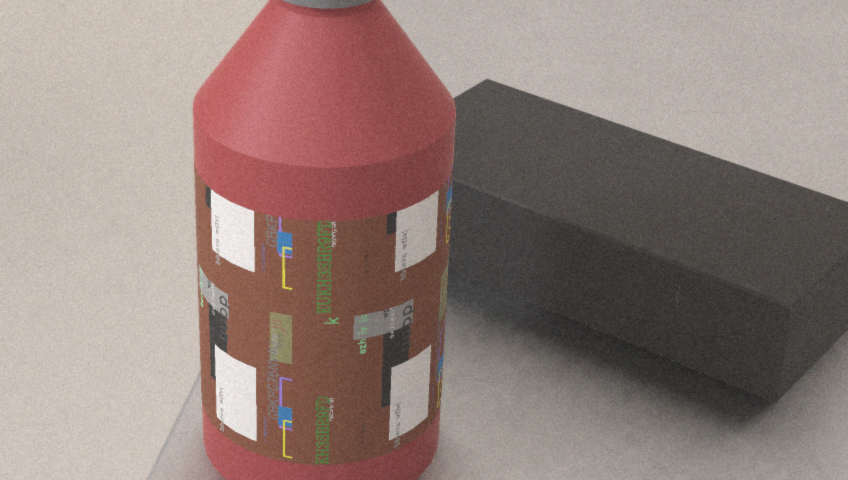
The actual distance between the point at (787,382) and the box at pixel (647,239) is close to 6.1 centimetres.
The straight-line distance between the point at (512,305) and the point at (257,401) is 13.1 centimetres.
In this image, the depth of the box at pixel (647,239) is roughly 55.3 centimetres.
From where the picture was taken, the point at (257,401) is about 47.6 centimetres away.
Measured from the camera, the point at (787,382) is 54.2 centimetres away.
